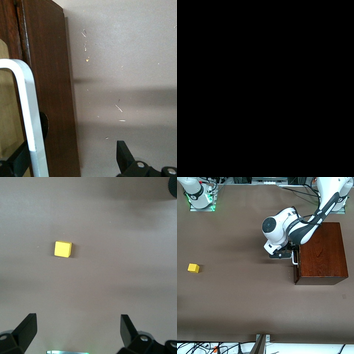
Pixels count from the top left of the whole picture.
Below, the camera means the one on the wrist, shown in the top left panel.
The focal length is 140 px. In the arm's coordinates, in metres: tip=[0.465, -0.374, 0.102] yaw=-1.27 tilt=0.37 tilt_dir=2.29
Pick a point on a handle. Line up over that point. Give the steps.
Handle: at (25, 110)
Where the gripper would land: (98, 110)
Error right in the picture ≈ -0.024 m
Error up in the picture ≈ 0.055 m
Picture right, in the arm's axes = (cos(yaw), sin(yaw)) = (cos(-1.27), sin(-1.27)) = (0.296, -0.955)
Picture up, in the arm's axes = (-sin(yaw), cos(yaw)) = (0.955, 0.296)
Move = error right * picture right + error up * picture up = -0.024 * (0.296, -0.955) + 0.055 * (0.955, 0.296) = (0.045, 0.039) m
New position = tip + move = (0.465, -0.374) + (0.045, 0.039) = (0.510, -0.335) m
Length of the move = sqrt(0.045^2 + 0.039^2) = 0.060 m
Lined up to begin with (within 0.02 m)? 0.060 >= 0.02, so no
